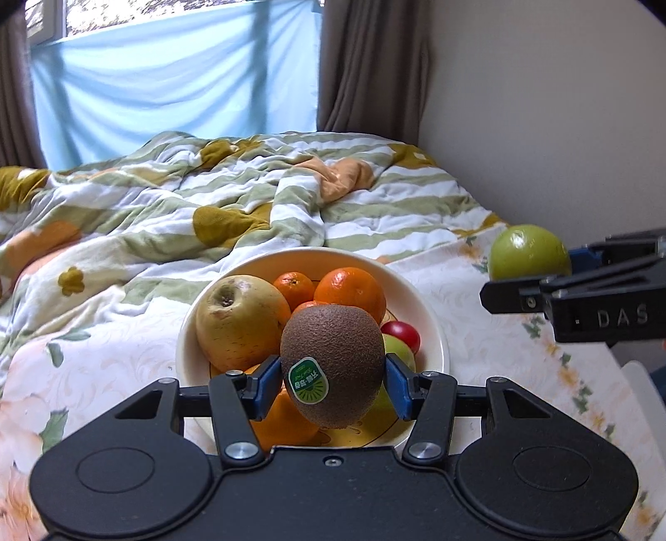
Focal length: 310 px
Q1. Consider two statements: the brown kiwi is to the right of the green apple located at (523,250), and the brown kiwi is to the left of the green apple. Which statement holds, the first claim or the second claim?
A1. the second claim

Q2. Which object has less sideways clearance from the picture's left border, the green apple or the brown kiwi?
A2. the brown kiwi

